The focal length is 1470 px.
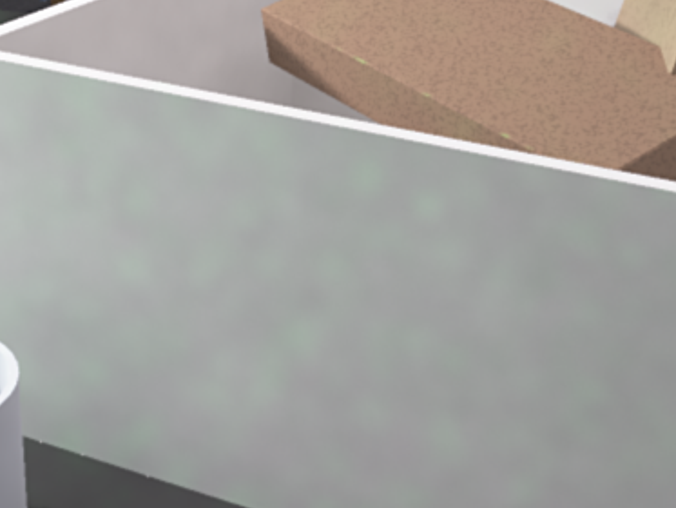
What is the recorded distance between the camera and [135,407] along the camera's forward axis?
60.6cm

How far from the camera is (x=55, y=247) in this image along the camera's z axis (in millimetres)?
594

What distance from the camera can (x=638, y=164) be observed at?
0.564 m

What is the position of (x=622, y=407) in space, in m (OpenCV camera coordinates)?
(0.097, 0.052, 0.506)

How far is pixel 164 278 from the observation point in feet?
1.886

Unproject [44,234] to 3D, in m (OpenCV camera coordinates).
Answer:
(-0.119, -0.008, 0.594)

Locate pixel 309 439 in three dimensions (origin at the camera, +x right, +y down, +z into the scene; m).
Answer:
(-0.011, 0.072, 0.571)

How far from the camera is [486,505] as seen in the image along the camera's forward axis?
54.5 cm

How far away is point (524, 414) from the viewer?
524mm

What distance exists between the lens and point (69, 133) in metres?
0.570

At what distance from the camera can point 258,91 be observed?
2.697 ft

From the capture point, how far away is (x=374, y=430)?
1.824 ft
